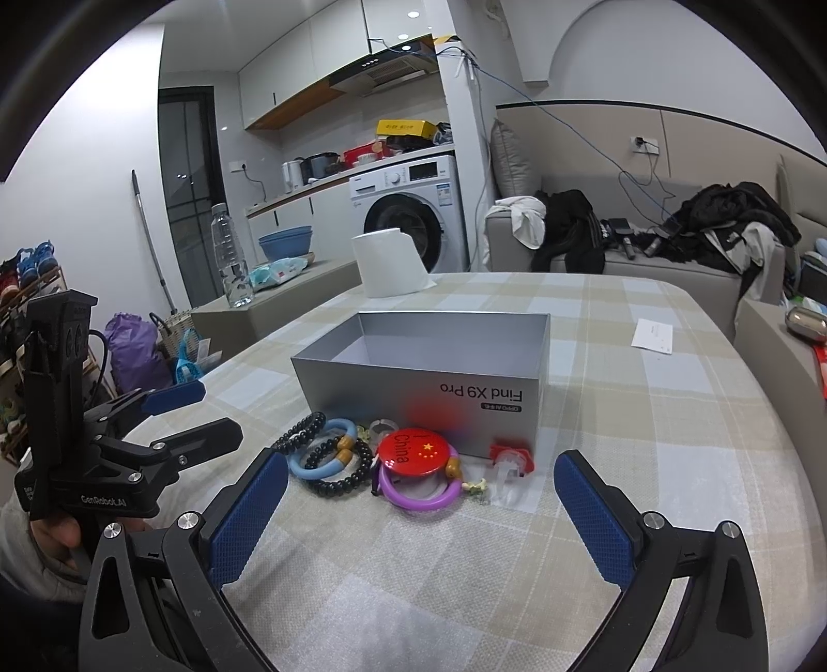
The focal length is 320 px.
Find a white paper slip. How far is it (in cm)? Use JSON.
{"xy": [650, 334], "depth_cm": 30.4}
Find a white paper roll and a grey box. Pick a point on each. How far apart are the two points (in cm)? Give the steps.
White paper roll: at (392, 269), depth: about 56.3 cm
Grey box: at (466, 376), depth: about 17.3 cm
Offset across the image: about 19.0 cm
Depth offset = 56.3 - 17.3 = 39.0 cm
Distance = sqrt(offset across the image^2 + depth offset^2) = sqrt(19.0^2 + 39.0^2) = 43.4 cm
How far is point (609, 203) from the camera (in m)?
1.342
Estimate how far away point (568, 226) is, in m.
1.164
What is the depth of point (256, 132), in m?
1.907
